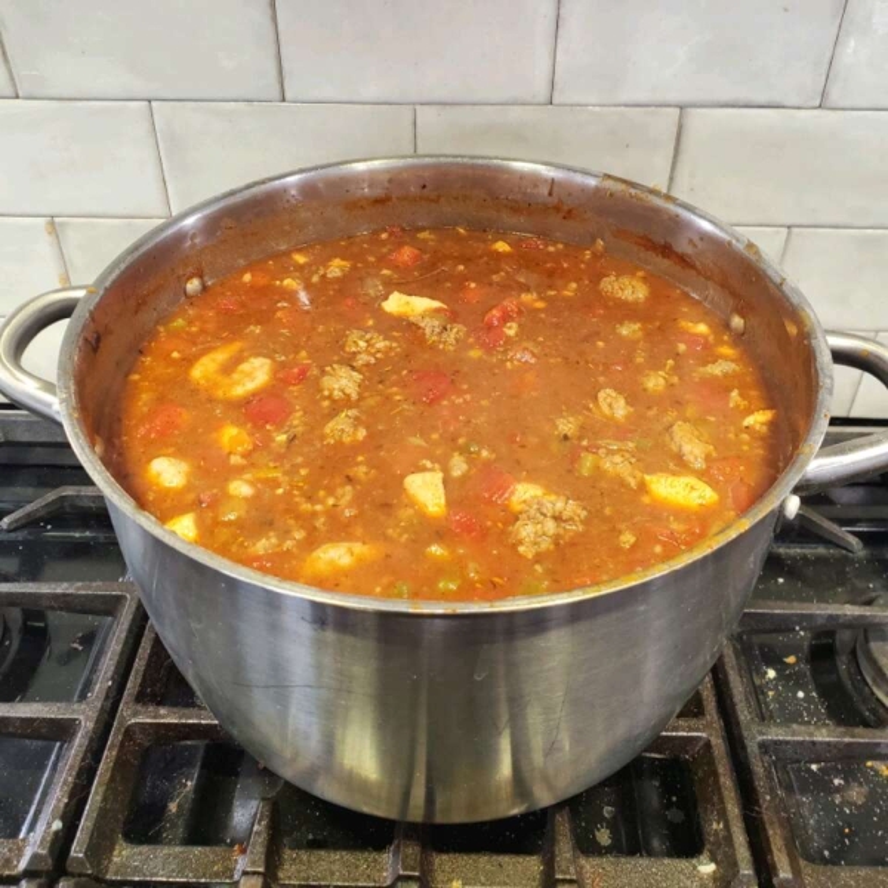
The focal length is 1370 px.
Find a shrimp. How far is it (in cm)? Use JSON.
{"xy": [234, 379], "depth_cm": 67.1}
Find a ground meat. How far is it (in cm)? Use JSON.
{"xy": [546, 524], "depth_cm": 59.2}
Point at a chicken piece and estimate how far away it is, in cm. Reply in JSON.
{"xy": [680, 490], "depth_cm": 61.0}
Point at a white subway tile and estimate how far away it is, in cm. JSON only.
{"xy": [270, 141], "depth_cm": 75.5}
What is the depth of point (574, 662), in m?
0.51
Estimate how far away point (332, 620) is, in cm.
49.4
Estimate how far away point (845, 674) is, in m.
0.68
